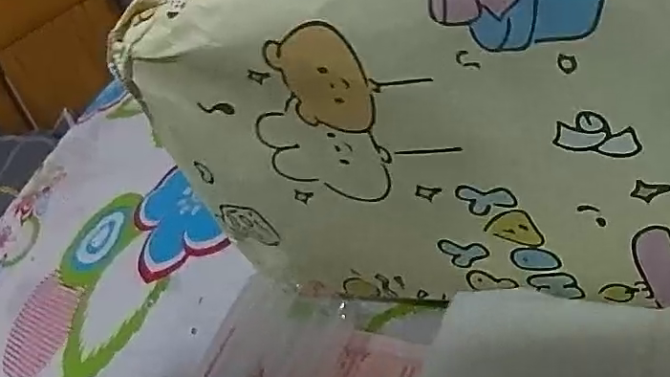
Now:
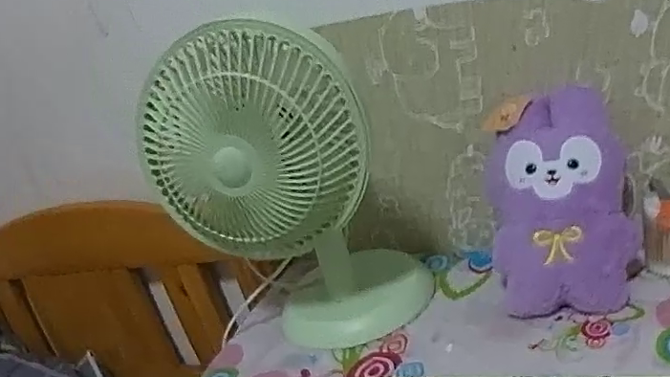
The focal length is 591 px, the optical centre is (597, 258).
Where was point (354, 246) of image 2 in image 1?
out of view
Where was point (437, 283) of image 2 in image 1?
out of view
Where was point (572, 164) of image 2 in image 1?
out of view
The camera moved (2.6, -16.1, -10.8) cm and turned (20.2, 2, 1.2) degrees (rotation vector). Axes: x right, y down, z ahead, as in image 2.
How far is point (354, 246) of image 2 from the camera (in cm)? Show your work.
In image 1: out of view, so can't triangulate
Depth by eye ~ 69.0 cm
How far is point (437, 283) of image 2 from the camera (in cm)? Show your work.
In image 1: out of view, so can't triangulate
Depth by eye ~ 62.3 cm
